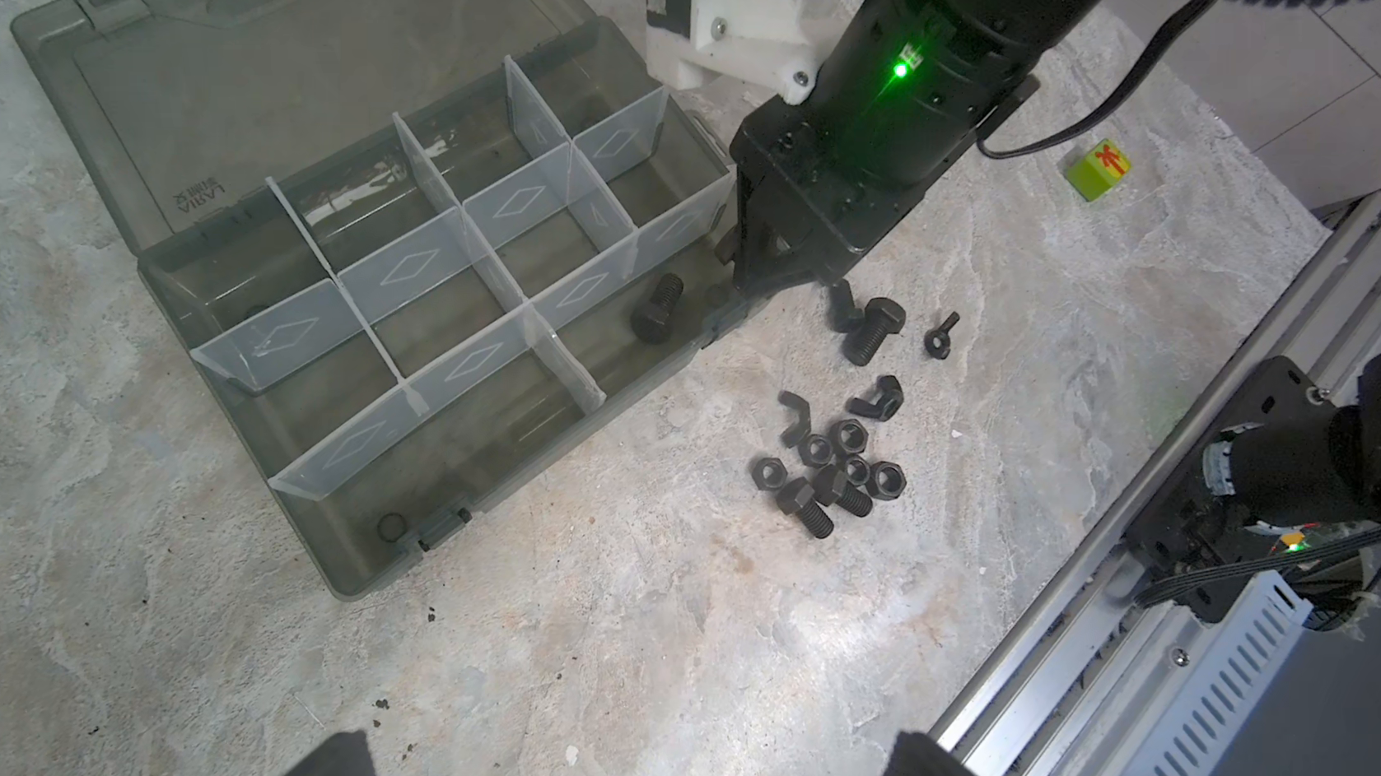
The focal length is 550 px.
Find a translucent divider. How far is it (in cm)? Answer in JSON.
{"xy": [620, 141], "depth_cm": 34.2}
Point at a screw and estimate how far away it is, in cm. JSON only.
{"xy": [884, 313], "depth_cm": 35.6}
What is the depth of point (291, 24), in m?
0.368
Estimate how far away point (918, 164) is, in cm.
20.6
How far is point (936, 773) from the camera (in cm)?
7.9
